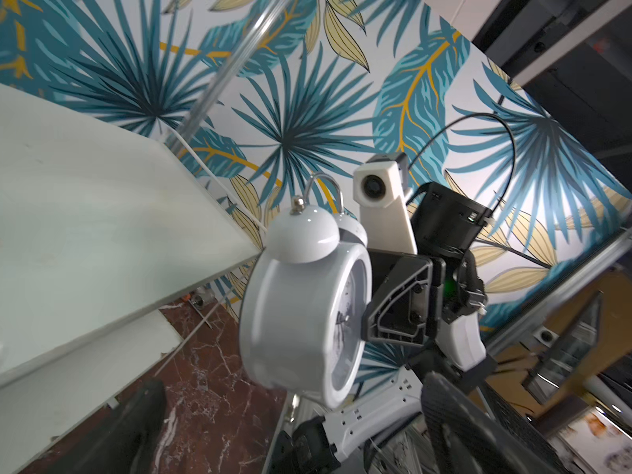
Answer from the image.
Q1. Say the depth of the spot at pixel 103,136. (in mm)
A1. The depth is 237 mm.

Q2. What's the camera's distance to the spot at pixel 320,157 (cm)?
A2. Close to 76.0 cm.

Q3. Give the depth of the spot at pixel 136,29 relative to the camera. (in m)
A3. Around 0.506 m.

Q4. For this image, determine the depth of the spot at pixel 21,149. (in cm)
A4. 14.8 cm from the camera.

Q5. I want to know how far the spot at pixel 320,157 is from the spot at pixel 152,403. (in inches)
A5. They're about 28.7 in apart.

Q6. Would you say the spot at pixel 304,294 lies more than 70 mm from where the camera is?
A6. yes

